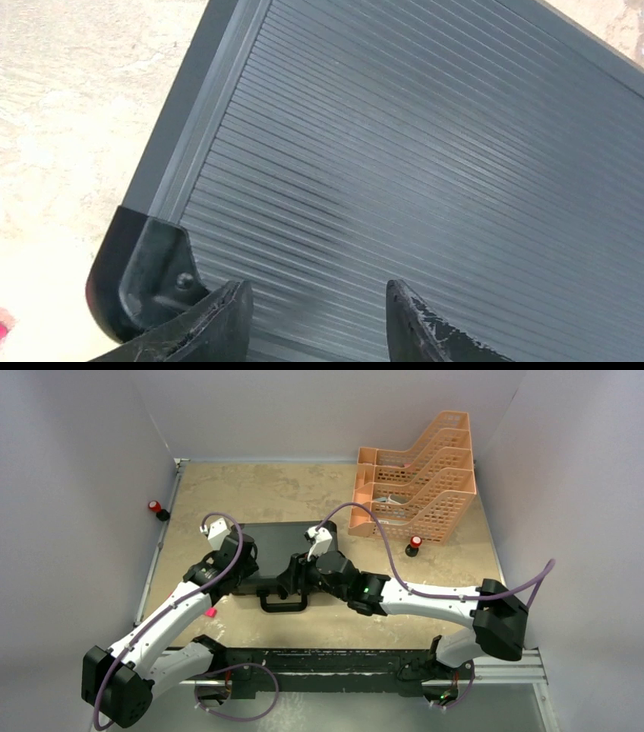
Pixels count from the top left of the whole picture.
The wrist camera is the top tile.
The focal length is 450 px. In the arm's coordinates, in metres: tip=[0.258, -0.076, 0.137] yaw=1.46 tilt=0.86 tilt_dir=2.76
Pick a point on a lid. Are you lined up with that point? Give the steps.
Lid: pixel (479, 168)
Going straight down, the gripper lands at: (298, 276)
Offset right in the picture: about 0.080 m
Offset up in the picture: about 0.045 m
Picture right, in the arm's axes = (cos(yaw), sin(yaw)) = (cos(1.46), sin(1.46)) = (0.111, 0.994)
Picture up, in the arm's axes = (-sin(yaw), cos(yaw)) = (-0.994, 0.111)
Move = offset right * picture right + offset up * picture up = 0.080 * (0.111, 0.994) + 0.045 * (-0.994, 0.111) = (-0.036, 0.085) m
Goal = tip + move = (0.258, -0.076) + (-0.036, 0.085) = (0.222, 0.009) m
Distance to move = sqrt((-0.036)^2 + 0.085^2) = 0.092 m
Lined up (within 0.02 m)? 0.092 >= 0.02, so no
